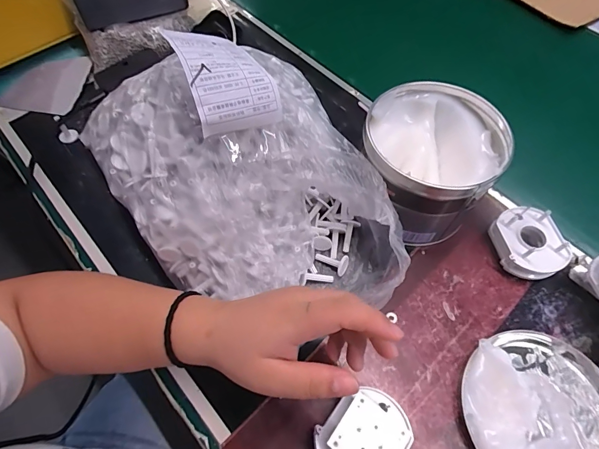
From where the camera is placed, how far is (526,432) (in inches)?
11.16

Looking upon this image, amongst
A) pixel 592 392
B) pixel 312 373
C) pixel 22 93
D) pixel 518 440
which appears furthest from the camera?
pixel 22 93

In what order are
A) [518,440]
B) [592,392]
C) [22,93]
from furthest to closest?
[22,93], [592,392], [518,440]

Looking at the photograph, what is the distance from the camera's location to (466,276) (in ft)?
1.185

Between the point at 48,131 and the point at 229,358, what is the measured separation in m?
0.384

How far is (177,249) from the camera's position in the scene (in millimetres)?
328

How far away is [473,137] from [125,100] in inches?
12.92

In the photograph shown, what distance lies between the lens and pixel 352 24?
80.7 centimetres

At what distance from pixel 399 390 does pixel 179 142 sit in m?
0.281

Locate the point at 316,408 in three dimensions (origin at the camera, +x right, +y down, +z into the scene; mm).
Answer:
(14, 153, 302)

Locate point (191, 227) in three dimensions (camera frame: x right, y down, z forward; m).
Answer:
(-0.095, 0.002, 0.319)

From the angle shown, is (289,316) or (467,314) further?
(467,314)

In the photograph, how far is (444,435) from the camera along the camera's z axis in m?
0.294

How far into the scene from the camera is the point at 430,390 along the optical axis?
1.016ft

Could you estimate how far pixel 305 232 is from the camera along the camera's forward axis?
363mm

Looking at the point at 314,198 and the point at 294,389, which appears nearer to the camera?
the point at 294,389

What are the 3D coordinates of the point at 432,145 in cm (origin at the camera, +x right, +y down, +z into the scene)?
(13.7, -8.1, 37.4)

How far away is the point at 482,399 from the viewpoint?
0.959 feet

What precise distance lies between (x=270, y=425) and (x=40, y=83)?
51.5 cm

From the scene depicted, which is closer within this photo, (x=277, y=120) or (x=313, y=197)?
(x=277, y=120)

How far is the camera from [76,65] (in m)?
0.489

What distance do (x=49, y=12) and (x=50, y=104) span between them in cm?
11.9

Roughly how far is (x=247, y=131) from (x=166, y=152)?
73 mm
